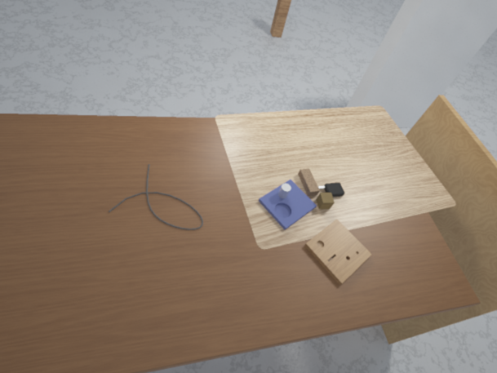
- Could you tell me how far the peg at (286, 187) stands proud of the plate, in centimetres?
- 3 cm
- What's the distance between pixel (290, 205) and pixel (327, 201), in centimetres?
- 9 cm
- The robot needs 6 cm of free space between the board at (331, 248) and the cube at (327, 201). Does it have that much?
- No
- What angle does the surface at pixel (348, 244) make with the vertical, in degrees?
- 90 degrees
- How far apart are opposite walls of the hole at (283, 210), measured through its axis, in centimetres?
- 4 cm
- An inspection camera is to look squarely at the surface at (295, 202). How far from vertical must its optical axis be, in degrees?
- 0 degrees
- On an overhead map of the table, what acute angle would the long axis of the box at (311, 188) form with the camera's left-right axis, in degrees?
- 74 degrees
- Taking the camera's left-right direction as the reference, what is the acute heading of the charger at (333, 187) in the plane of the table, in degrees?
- 13 degrees
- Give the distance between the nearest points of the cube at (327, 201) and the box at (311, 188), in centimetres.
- 1 cm
